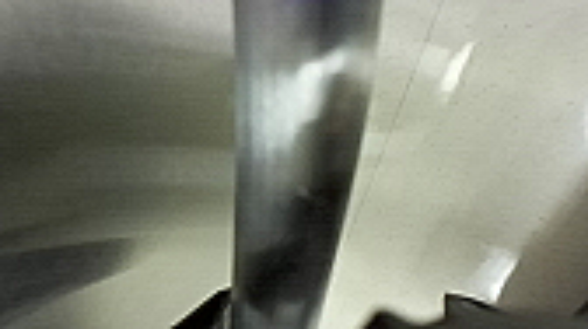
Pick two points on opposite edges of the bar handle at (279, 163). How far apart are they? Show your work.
Actual size ≈ 3.4 cm
Opposite edges: (237, 163), (356, 165)
Size in the image = √((356 − 237)² + (165 − 163)²) = 119 px
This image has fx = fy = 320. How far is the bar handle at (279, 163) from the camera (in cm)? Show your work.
Depth = focal length × actual size ÷ size in the image = 320 × 3.4 ÷ 119 = 9.1 cm
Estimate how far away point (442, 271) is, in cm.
79.4
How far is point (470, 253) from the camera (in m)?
0.767
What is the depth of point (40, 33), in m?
0.147
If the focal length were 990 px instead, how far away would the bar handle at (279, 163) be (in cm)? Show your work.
Depth = focal length × actual size ÷ size in the image = 990 × 3.4 ÷ 119 = 28.3 cm
